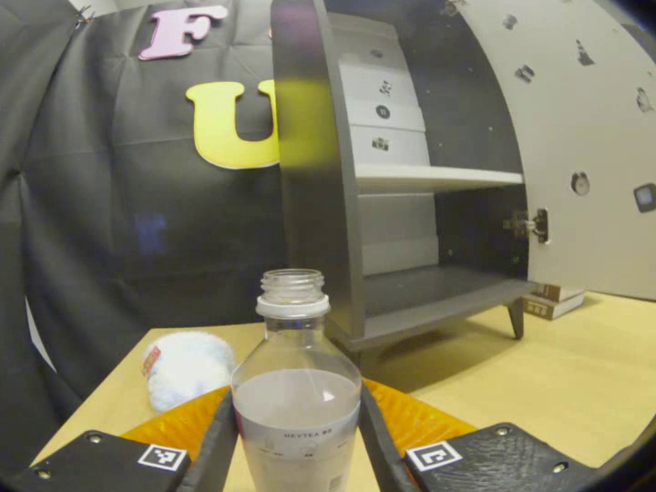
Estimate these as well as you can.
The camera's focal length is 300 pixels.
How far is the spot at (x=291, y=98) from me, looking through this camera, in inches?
17.0

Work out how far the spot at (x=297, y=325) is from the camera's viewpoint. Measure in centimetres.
11.5

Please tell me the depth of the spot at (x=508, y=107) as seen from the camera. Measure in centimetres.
40.8

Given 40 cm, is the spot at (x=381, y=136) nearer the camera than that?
no

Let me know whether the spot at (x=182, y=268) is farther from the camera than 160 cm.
no

